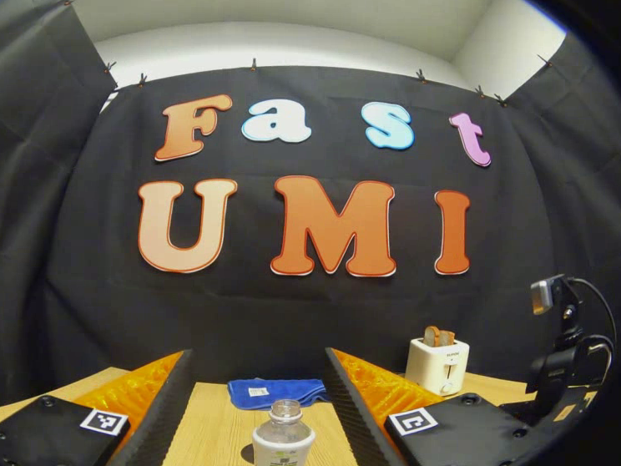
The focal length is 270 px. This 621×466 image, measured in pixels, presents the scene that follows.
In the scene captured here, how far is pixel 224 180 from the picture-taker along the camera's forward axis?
75.5cm

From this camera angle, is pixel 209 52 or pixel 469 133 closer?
pixel 469 133

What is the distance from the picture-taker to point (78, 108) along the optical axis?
678 millimetres

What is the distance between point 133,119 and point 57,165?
15.34 inches

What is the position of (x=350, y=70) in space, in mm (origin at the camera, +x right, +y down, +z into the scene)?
(241, -878, 1060)

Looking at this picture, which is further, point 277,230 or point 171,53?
point 171,53

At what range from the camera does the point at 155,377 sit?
9.8cm

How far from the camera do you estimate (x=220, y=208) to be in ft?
2.363

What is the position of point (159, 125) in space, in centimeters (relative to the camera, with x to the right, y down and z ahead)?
(-56.4, -48.5, 83.5)

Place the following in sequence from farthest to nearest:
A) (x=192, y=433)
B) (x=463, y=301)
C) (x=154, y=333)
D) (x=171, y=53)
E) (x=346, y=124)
(x=171, y=53) > (x=346, y=124) > (x=463, y=301) > (x=154, y=333) > (x=192, y=433)

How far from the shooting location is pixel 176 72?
1058 mm

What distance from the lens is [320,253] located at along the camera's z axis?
71.3 cm

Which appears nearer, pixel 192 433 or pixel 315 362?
pixel 192 433

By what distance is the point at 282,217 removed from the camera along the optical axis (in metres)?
0.732

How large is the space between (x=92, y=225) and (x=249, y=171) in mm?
558

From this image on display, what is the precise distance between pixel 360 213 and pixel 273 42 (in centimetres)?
135.9

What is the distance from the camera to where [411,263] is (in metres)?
0.770

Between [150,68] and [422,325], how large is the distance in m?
1.882

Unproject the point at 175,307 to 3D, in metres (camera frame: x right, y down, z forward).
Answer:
(-0.358, 0.234, 0.631)

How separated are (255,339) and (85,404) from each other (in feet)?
2.130

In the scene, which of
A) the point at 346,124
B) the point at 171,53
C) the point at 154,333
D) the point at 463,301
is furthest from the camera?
the point at 171,53

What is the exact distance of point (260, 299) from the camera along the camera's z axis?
670mm

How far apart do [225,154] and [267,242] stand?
0.369 meters
